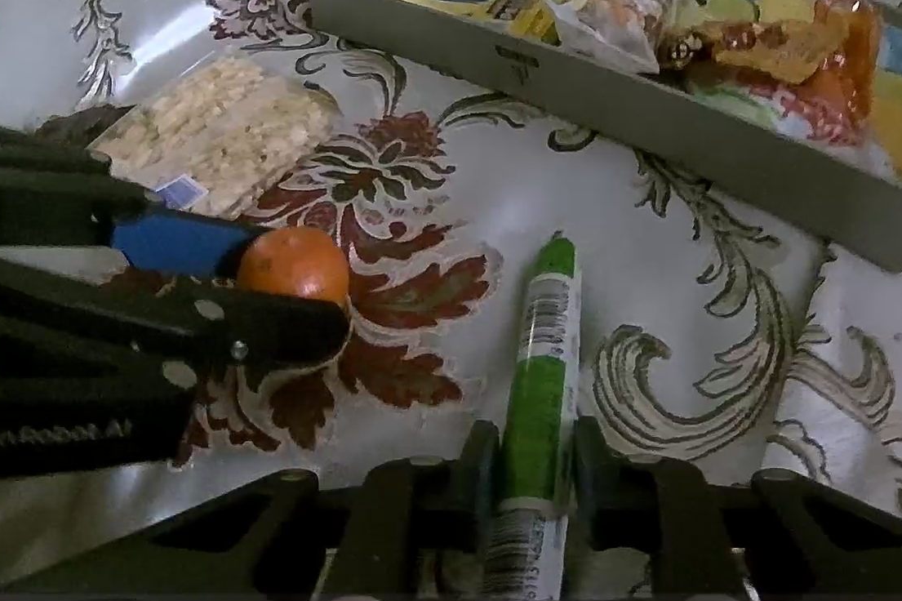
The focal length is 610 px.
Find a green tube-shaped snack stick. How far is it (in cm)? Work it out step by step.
Location: (543, 379)
Endpoints: (506, 415), (574, 421)
Size in the image = √((574 - 506)² + (421 - 415)²) = 68 px
Physical size ≈ 1.6 cm
Distance from the camera = focal length · physical size / size in the image = 610 · 1.6 / 68 = 14.4 cm
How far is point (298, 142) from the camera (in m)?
0.24
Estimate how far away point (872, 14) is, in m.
0.27
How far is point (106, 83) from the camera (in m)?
0.25
